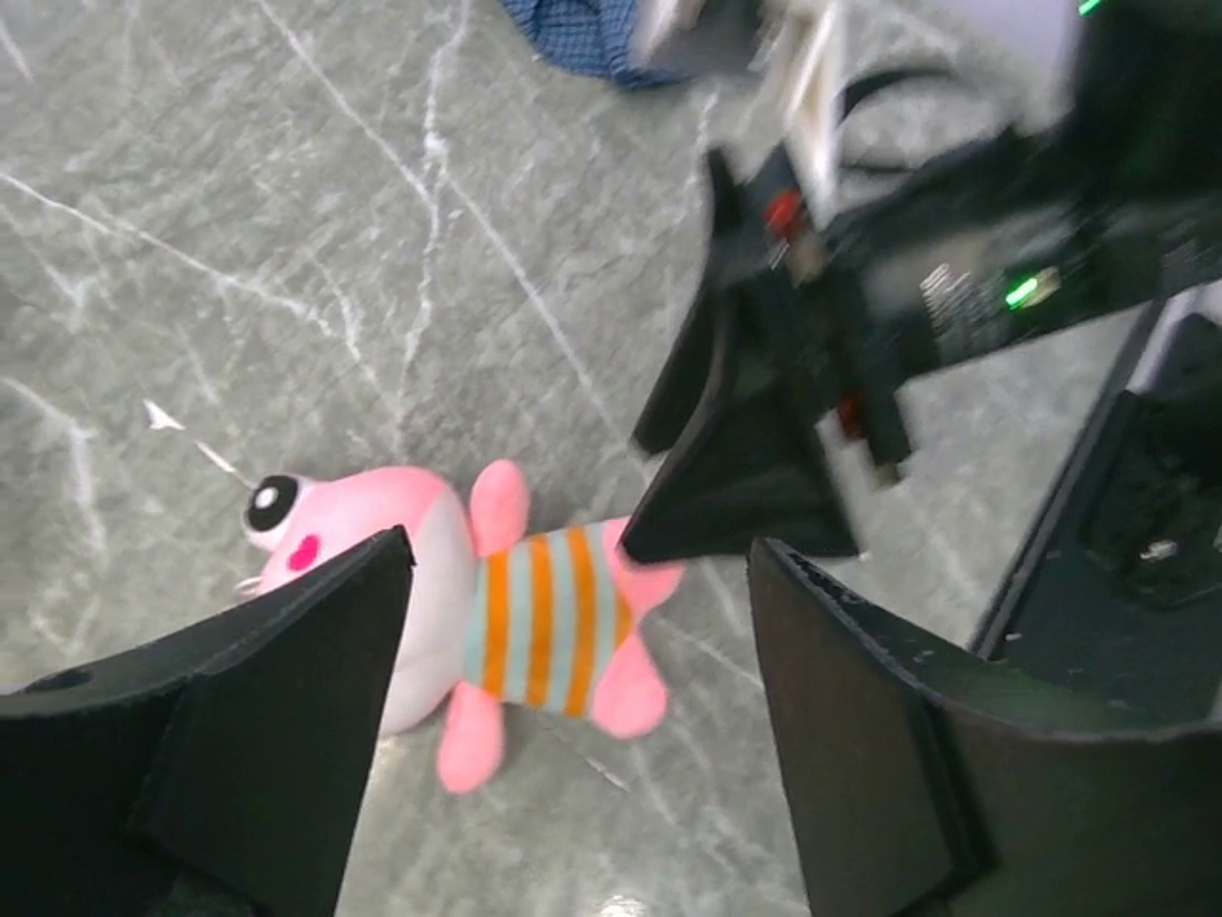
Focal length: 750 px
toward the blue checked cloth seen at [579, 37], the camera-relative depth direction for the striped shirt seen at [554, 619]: farther
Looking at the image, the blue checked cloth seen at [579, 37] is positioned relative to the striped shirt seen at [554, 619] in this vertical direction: up.
